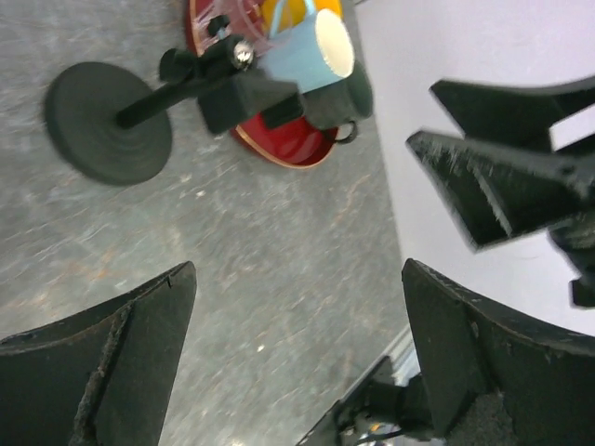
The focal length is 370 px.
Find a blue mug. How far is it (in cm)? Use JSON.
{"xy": [310, 55], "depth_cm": 42.9}
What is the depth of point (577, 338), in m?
0.072
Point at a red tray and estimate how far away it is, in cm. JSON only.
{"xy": [296, 146], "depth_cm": 54.6}
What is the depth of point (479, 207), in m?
0.218
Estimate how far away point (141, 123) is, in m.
0.342
